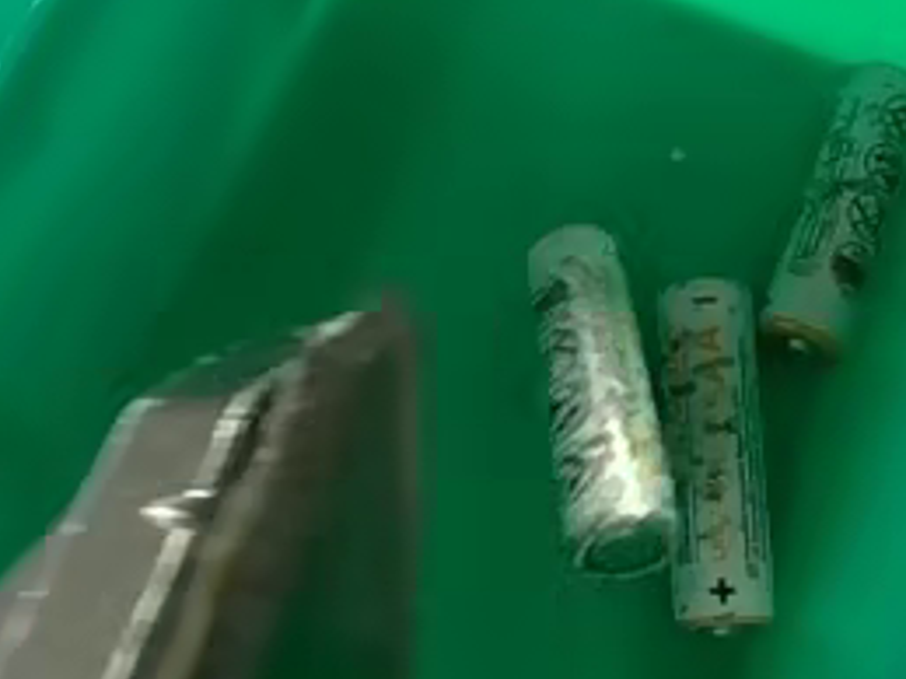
How wide is the battery at pixel (x=610, y=463) where the fingers would close on it?
Answer: 15mm
What's the overall length of the battery at pixel (x=610, y=463)?
Answer: Around 51mm long.
Need depth of the battery at pixel (x=610, y=463) from the camera.
Answer: About 187mm from the camera.
